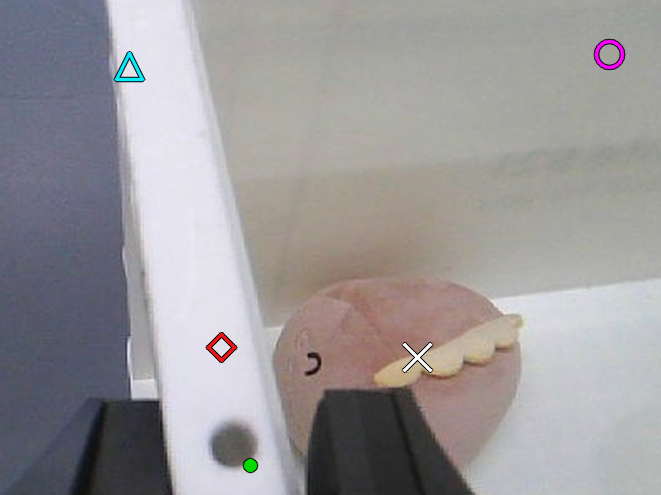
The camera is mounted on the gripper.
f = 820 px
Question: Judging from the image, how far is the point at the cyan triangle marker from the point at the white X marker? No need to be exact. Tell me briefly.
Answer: My estimate is 19 cm.

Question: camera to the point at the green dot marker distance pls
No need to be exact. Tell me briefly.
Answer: I'd say 9 cm.

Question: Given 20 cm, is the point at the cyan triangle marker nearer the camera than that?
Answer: yes

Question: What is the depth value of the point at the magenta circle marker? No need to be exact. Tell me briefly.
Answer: The camera is 27 cm from the point at the magenta circle marker.

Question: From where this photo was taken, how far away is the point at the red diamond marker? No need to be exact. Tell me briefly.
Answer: Its depth is about 10 cm.

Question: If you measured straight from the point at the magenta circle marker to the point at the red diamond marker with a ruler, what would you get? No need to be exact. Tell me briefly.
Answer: roughly 21 cm

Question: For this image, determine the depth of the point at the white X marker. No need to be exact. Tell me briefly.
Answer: The camera is 30 cm from the point at the white X marker.

